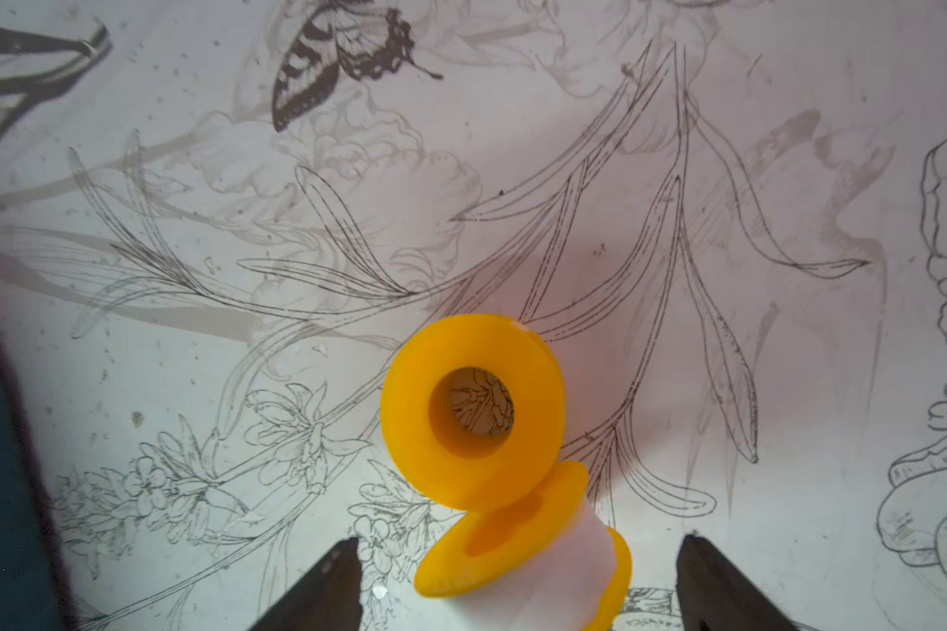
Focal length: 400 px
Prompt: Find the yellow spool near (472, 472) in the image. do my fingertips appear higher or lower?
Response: Lower.

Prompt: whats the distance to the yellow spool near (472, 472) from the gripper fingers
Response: Approximately 35 millimeters.

